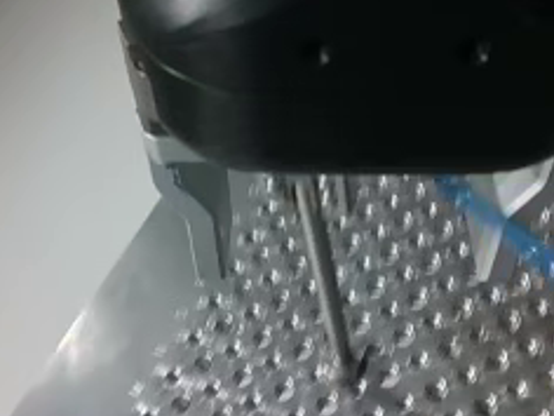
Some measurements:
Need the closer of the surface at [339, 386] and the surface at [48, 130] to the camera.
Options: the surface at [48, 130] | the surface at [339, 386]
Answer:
the surface at [339, 386]
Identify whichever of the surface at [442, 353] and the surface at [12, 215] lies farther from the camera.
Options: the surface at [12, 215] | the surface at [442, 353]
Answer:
the surface at [12, 215]
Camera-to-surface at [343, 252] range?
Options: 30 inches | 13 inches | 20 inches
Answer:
13 inches
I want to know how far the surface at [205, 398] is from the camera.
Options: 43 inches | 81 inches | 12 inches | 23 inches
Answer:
12 inches
